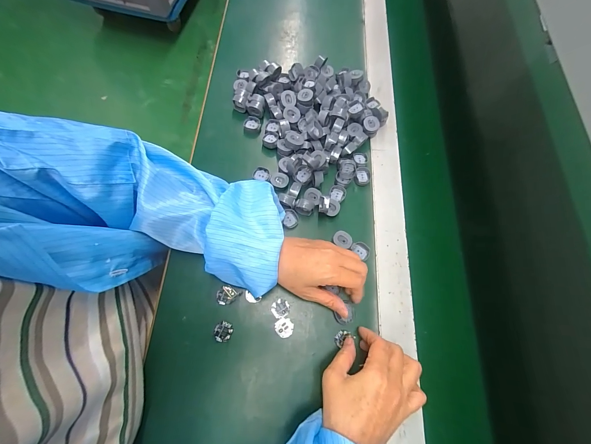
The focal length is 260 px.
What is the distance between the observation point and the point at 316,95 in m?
0.456

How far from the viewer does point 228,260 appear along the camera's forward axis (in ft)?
1.009

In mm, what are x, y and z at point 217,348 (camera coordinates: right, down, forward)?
(-100, 161, 336)

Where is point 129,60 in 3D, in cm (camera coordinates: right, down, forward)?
(-91.4, -88.8, 145.4)

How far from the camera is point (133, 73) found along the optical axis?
144.0 centimetres

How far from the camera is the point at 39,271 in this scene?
0.208 m

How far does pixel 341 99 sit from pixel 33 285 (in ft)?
1.436

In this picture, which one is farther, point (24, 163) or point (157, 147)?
point (157, 147)

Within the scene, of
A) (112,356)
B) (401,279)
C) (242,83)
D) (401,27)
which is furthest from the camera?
(401,27)

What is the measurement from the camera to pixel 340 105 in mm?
429

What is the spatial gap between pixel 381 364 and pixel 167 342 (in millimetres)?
260

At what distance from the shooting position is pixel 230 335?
341mm

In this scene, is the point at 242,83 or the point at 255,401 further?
the point at 242,83

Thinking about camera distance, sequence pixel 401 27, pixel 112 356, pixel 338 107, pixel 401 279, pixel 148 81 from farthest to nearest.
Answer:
1. pixel 148 81
2. pixel 401 27
3. pixel 338 107
4. pixel 401 279
5. pixel 112 356

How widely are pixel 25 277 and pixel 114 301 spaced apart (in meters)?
0.096

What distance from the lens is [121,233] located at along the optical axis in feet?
1.006

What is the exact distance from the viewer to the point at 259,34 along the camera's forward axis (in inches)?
21.42

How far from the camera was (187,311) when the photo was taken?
0.347 m

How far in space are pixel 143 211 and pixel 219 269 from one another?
0.368ft

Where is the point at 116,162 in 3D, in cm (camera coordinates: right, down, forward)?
(-20.9, -7.0, 30.9)

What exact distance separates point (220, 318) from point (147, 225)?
14.9cm

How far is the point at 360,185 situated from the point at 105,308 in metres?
0.372

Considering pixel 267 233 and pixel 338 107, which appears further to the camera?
pixel 338 107
